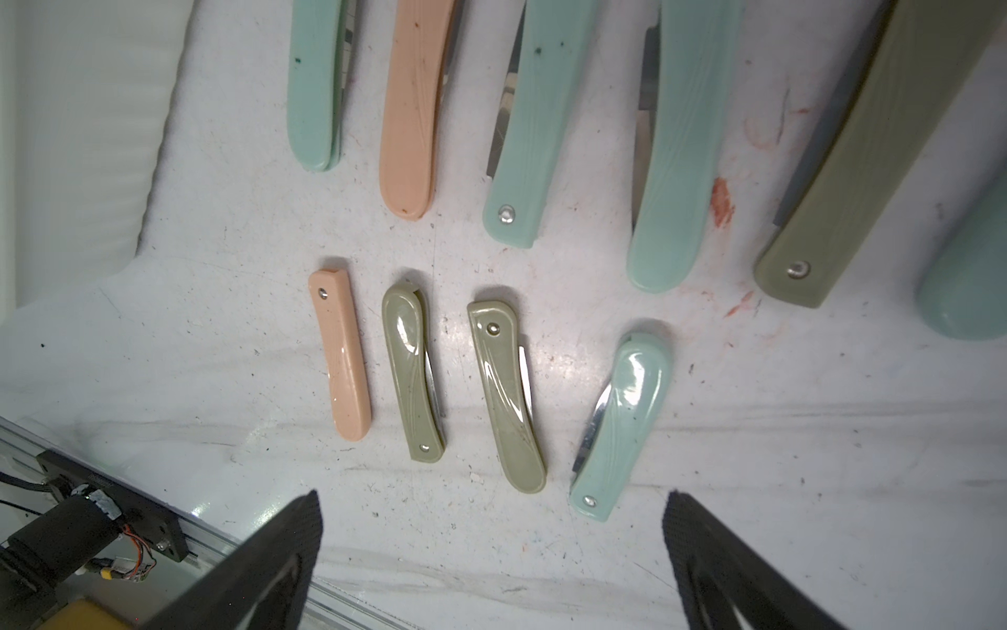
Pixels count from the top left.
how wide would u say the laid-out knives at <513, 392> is I'd estimate 19 millimeters.
